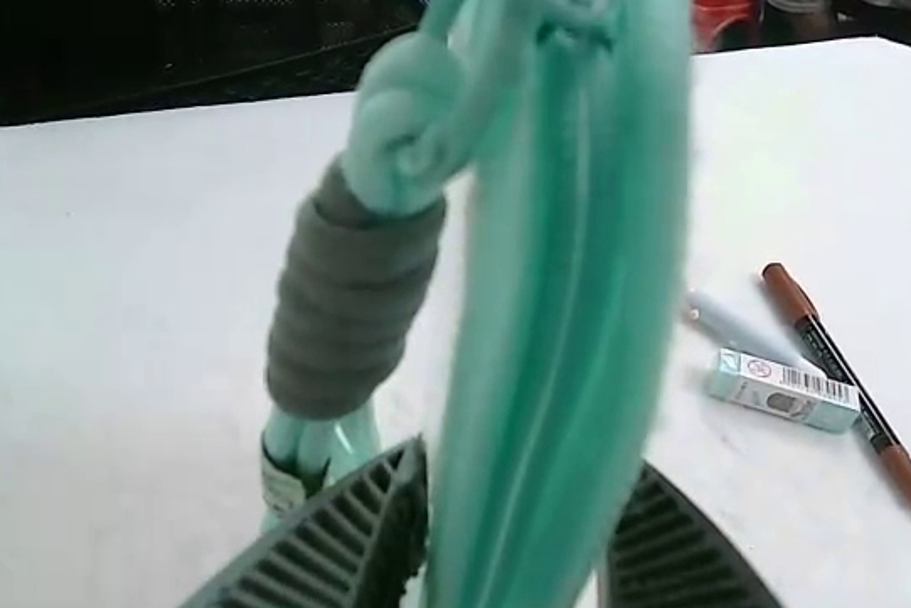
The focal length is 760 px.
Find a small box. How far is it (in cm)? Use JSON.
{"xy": [799, 396], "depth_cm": 32.2}
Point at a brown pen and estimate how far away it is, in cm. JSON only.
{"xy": [799, 312], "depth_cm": 37.2}
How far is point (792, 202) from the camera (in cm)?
44.7
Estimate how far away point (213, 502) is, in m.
0.260
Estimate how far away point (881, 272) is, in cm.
40.7
